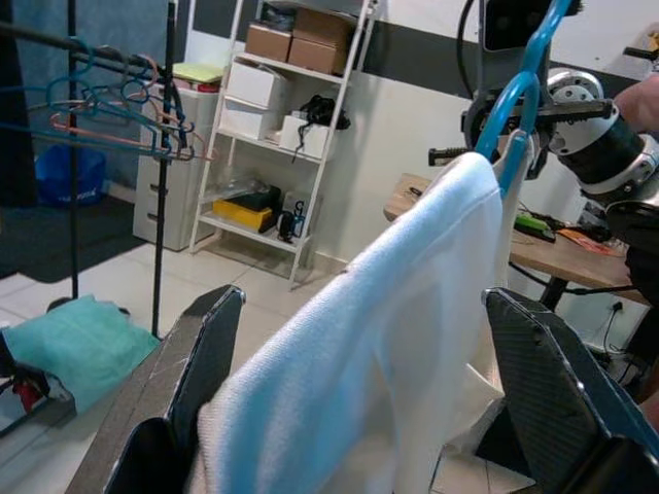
I'm trying to figure out how much farther back point (x=53, y=428) is than point (x=603, y=399). Any idea, in centimetres? Just the number. -> 89.5
Give me the range from the camera to point (x=107, y=424). I need it in centimetres. Just the number. -> 6.4
Find the depth of point (x=519, y=15). I need it in centimetres. Just the number. -> 27.5
how far is it point (x=107, y=424) to point (x=603, y=399)
I need it in centimetres. Just the number. -> 7.8
Which of point (x=249, y=376) and point (x=430, y=355) is at the greater distance from the camera? -> point (x=430, y=355)
